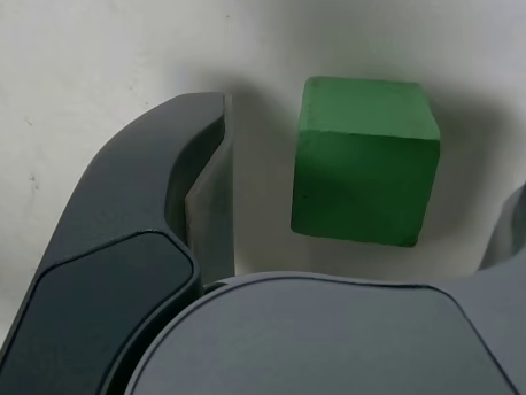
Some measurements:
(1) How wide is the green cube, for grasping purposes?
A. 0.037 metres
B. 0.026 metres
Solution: A. 0.037 metres
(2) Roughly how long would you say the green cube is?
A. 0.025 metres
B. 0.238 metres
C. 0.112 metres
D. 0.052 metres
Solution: D. 0.052 metres
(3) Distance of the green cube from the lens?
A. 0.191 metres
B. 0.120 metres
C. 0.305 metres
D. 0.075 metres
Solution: B. 0.120 metres
